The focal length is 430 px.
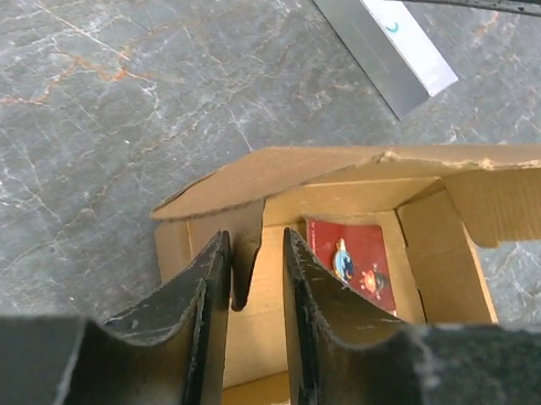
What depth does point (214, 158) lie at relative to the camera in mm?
273

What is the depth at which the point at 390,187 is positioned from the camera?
270 mm

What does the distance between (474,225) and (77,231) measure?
22.6cm

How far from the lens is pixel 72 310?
0.212 meters

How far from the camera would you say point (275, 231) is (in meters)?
0.272

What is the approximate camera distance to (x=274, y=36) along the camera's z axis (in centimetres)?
32.7

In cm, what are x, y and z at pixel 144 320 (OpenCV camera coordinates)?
(-2.2, 2.1, 7.7)

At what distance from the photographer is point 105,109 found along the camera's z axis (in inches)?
9.88

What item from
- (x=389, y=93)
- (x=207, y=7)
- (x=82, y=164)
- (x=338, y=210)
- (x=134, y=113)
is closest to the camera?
(x=82, y=164)

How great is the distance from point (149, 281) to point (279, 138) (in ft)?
0.430

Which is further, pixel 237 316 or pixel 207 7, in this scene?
pixel 207 7

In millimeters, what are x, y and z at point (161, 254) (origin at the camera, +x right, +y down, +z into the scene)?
(-59, 28, 233)

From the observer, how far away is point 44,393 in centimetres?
3.1

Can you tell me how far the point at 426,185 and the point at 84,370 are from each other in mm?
273

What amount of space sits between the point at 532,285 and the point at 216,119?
0.295 m

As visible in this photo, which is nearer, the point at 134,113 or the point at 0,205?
the point at 0,205

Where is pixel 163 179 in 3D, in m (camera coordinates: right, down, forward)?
(-0.063, -0.014, 0.254)

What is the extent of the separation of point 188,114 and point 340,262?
0.445 ft

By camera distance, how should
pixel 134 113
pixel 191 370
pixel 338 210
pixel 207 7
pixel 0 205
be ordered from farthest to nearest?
pixel 207 7
pixel 338 210
pixel 134 113
pixel 0 205
pixel 191 370

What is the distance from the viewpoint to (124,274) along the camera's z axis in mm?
228

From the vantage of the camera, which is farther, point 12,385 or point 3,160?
point 3,160

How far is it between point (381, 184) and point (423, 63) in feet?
0.429

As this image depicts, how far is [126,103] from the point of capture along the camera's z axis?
25.8cm
